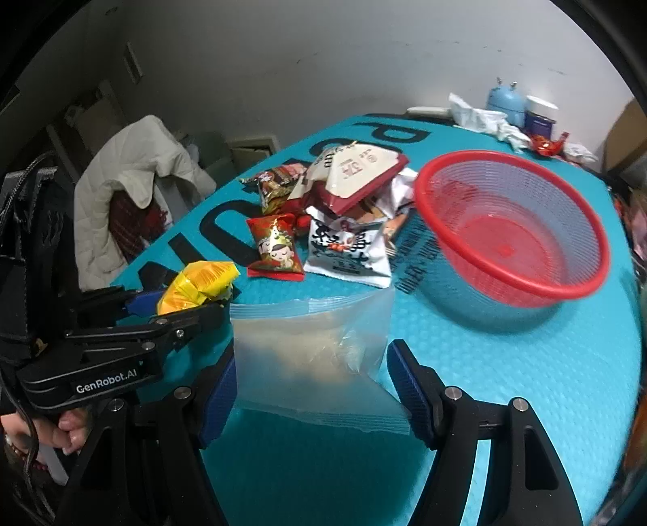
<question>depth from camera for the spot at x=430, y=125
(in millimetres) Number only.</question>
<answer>393</answer>
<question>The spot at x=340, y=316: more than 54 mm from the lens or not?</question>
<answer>yes</answer>
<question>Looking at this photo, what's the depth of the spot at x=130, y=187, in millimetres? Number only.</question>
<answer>538</answer>
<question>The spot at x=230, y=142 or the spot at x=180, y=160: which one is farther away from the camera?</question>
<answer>spot at x=230, y=142</answer>
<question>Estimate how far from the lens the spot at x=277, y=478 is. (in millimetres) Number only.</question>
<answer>113</answer>
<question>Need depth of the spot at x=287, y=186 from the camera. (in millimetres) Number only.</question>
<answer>249</answer>
